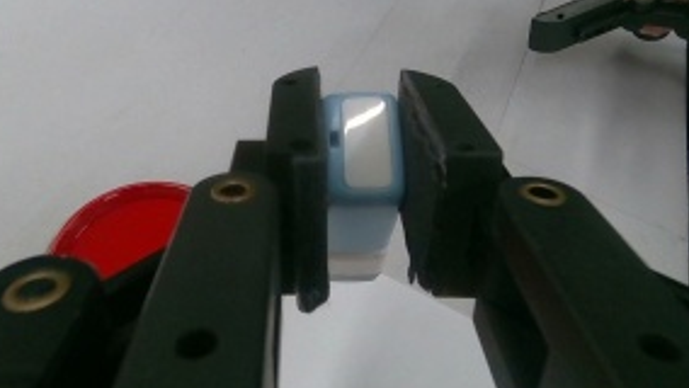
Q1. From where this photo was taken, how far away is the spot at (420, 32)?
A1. 0.346 meters from the camera.

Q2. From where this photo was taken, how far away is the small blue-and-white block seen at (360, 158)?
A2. 0.105 meters from the camera.

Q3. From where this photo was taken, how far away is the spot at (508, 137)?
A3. 0.300 meters from the camera.

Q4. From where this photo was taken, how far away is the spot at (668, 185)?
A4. 0.300 meters from the camera.

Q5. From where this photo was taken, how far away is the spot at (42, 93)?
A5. 0.259 meters from the camera.

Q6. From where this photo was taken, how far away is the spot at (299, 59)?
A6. 0.310 meters from the camera.

